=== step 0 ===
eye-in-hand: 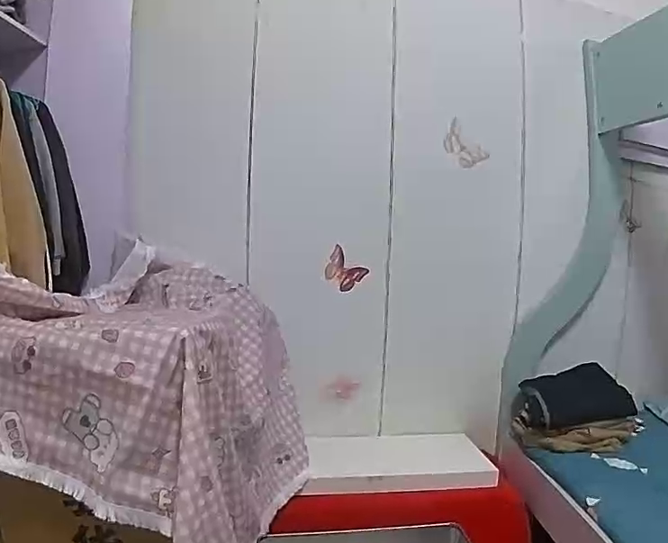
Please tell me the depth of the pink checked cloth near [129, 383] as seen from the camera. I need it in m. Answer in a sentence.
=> From where the picture was taken, the pink checked cloth near [129, 383] is about 0.81 metres away.
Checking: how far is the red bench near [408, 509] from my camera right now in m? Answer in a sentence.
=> The range from the camera to the red bench near [408, 509] is 1.30 metres.
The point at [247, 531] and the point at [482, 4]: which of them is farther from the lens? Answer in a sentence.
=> For the point at [247, 531] versus the point at [482, 4], the deeper object is the point at [482, 4].
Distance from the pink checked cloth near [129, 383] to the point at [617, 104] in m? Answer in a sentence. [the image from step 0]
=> In the real scene, the point at [617, 104] and the pink checked cloth near [129, 383] are separated by 1.51 metres, point to point.
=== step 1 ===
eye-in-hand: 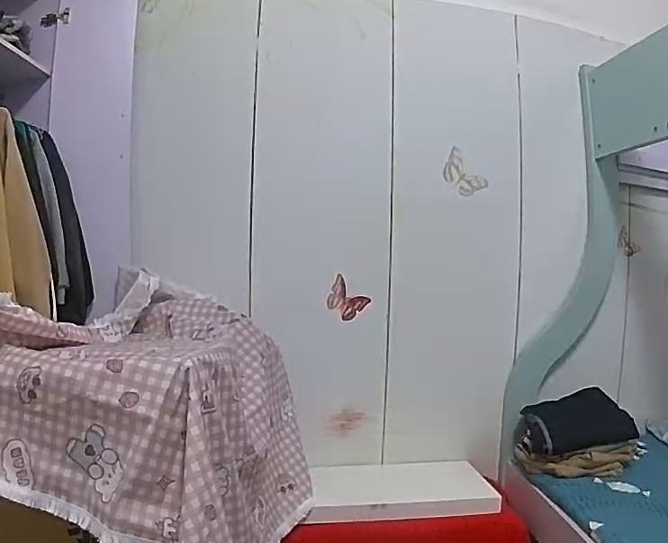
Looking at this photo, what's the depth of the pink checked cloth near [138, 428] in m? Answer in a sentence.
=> The camera is separated from the pink checked cloth near [138, 428] by 0.80 metres.
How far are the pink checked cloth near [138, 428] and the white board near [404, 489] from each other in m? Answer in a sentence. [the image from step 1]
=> The direct distance between the pink checked cloth near [138, 428] and the white board near [404, 489] works out to 0.86 metres.
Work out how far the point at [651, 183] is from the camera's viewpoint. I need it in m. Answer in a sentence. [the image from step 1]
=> Seen from the camera, the point at [651, 183] lies at a depth of 1.66 metres.
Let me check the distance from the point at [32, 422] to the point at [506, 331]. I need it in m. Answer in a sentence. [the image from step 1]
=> The point at [32, 422] and the point at [506, 331] sit about 1.34 metres from each other.
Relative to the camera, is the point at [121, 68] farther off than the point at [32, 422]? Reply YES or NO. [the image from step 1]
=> YES
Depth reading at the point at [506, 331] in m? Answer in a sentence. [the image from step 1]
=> The point at [506, 331] is at a depth of 1.66 metres.
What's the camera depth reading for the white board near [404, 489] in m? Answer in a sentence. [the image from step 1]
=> The white board near [404, 489] is at a depth of 1.41 metres.
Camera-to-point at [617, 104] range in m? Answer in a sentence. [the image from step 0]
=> From the look of it, the point at [617, 104] is 1.49 metres from the camera.
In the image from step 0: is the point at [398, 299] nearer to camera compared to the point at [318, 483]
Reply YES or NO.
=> NO
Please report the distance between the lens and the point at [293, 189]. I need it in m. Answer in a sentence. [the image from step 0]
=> The distance between the lens and the point at [293, 189] is 1.60 metres.
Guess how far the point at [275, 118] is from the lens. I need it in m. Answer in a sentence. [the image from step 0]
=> The distance between the lens and the point at [275, 118] is 1.59 metres.
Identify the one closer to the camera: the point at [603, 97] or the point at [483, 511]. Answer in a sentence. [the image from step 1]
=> Of the point at [483, 511] and the point at [603, 97], the one nearer the lens is the point at [483, 511].
